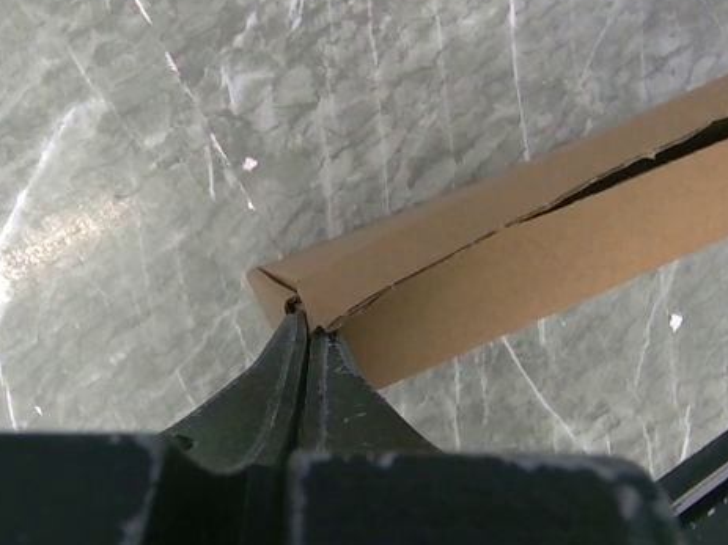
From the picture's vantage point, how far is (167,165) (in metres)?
0.271

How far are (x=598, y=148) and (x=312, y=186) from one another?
0.453 feet

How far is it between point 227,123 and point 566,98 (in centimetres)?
17.4

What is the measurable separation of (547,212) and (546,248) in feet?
0.034

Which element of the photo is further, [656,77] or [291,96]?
[656,77]

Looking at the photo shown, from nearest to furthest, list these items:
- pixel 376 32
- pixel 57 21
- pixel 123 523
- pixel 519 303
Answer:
pixel 123 523 → pixel 519 303 → pixel 57 21 → pixel 376 32

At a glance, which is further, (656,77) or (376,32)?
(656,77)

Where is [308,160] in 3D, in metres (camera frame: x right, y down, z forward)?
(-0.026, -0.053, 0.287)

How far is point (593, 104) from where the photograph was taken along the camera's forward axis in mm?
324

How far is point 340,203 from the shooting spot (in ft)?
0.959

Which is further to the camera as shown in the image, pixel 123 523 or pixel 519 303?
pixel 519 303

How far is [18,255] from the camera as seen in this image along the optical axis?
25.8cm

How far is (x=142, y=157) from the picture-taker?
0.268m

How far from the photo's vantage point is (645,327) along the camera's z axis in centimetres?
33.9

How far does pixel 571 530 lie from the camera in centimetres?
3.2

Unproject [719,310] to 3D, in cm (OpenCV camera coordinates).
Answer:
(19.9, 2.1, 35.1)

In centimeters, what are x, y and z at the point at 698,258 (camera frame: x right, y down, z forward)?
(18.5, -0.8, 34.6)

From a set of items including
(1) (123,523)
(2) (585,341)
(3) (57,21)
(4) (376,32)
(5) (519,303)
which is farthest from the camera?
(2) (585,341)

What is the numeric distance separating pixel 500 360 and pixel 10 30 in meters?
0.274

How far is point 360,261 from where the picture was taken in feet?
0.543

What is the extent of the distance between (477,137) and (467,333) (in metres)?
0.163

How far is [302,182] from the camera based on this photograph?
0.943ft

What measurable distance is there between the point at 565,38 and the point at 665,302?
152 mm
